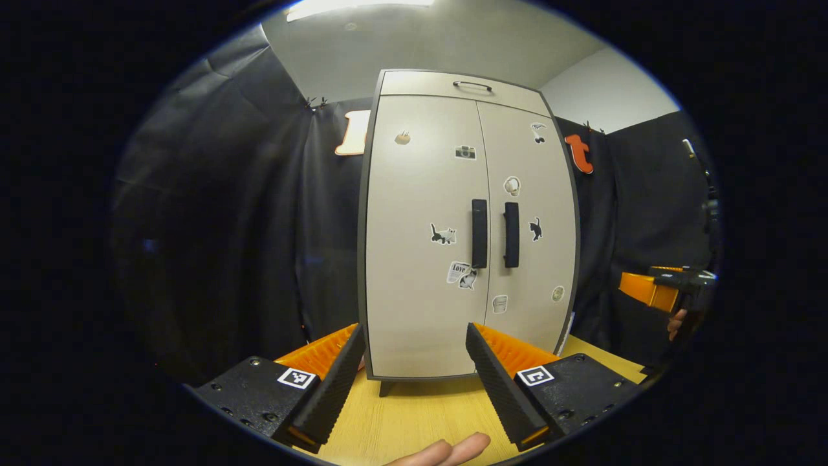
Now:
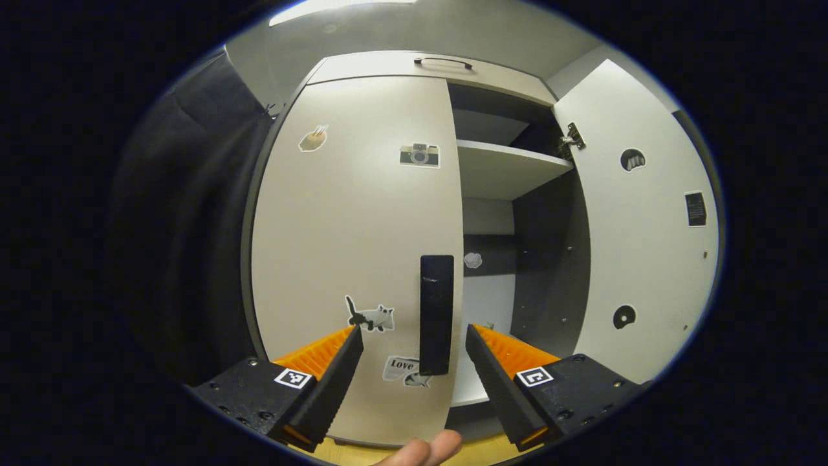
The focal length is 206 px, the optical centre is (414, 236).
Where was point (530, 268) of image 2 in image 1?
hidden
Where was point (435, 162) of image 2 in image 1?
[473, 157]
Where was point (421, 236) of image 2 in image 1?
[468, 194]
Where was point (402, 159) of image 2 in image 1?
[456, 156]
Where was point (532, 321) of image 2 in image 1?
hidden
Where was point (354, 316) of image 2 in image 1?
[434, 235]
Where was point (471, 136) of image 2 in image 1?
hidden
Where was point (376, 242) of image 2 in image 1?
[447, 196]
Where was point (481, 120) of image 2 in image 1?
hidden
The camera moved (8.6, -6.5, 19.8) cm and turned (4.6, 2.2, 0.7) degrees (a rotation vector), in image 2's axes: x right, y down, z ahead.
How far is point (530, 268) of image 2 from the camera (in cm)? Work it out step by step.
Same point in image 1: hidden, so can't triangulate
Depth: about 44.6 cm
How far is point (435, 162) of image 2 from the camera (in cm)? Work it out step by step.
Same point in image 1: (473, 157)
Lens distortion: too large to triangulate
Depth: about 22.0 cm
